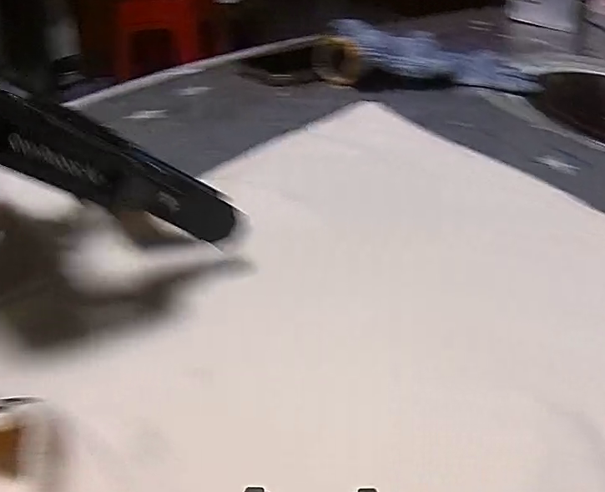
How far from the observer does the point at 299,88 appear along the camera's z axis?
0.51 m

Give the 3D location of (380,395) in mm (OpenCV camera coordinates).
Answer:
(28, 52, 213)

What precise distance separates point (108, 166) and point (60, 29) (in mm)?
1990

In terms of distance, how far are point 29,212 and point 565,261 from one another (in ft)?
0.96

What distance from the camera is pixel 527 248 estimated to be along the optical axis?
0.29m

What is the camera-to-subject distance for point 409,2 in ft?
12.68

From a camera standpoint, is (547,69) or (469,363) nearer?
(469,363)

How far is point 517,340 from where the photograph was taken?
23.6 cm

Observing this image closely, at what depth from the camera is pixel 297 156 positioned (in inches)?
14.64

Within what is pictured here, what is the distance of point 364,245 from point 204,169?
0.443 ft

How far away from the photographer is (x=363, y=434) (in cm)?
19.7

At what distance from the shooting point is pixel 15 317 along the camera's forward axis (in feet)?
0.84

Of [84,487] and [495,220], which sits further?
[495,220]

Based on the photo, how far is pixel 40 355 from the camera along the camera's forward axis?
234 millimetres

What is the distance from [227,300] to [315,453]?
0.294 feet

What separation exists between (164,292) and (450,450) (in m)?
0.14

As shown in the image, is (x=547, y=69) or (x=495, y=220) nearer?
(x=495, y=220)

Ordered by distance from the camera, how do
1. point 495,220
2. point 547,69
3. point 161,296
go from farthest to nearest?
point 547,69 > point 495,220 > point 161,296

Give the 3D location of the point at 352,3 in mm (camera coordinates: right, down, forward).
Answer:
(335, -1683, 4053)

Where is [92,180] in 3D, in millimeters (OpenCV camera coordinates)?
(-72, -24, 206)

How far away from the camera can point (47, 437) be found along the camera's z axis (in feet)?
0.60

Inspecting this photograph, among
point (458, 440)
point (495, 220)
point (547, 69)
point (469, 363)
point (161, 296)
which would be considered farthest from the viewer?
point (547, 69)

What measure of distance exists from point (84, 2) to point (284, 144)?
198.0cm
